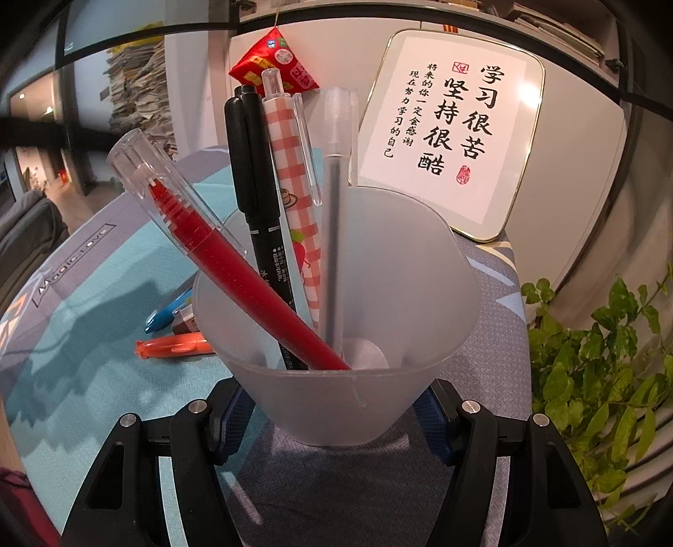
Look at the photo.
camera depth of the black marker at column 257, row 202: 0.068 m.
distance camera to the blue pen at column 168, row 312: 0.152 m.
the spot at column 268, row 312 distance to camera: 0.063 m.
